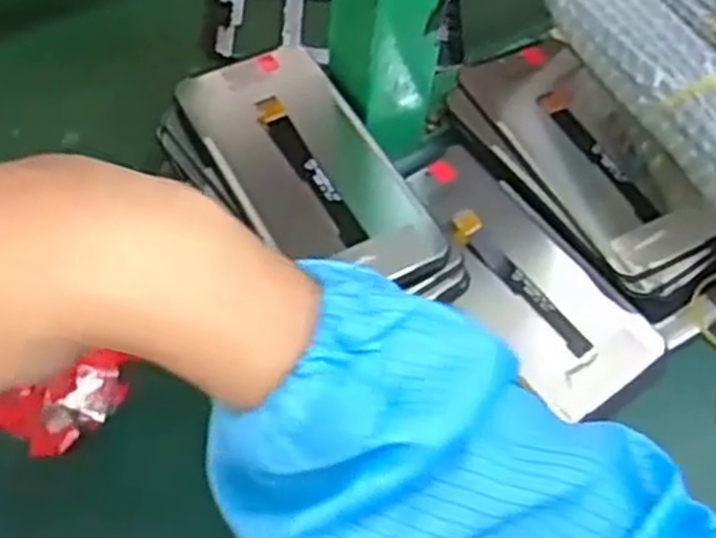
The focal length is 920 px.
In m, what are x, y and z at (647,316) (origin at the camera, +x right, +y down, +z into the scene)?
(0.145, 0.023, 0.465)

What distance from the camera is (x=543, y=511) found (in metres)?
0.296

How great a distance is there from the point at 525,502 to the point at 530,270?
0.635 feet

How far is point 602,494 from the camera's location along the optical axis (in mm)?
307

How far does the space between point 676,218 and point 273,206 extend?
0.683 feet

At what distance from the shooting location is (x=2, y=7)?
58.7cm

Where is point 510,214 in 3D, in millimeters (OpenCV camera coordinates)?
(80, -29, 482)

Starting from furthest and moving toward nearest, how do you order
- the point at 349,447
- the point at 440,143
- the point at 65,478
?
the point at 440,143 > the point at 65,478 > the point at 349,447

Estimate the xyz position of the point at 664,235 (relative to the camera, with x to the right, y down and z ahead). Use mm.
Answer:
(153, -17, 462)

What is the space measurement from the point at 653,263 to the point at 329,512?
0.826 ft

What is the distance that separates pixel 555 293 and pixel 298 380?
0.724 feet

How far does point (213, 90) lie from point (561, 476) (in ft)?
0.858

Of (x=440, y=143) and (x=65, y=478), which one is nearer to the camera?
(x=65, y=478)

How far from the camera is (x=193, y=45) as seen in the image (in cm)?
57.1

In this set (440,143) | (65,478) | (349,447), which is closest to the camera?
(349,447)

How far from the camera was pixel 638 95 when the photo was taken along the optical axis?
1.497ft

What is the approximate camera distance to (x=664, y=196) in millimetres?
494

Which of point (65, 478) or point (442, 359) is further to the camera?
point (65, 478)

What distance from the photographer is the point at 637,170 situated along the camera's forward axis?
50.6cm

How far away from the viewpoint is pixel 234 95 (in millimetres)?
454

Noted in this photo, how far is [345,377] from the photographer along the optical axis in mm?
276

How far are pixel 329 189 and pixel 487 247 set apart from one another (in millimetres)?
98

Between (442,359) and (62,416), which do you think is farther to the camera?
(62,416)
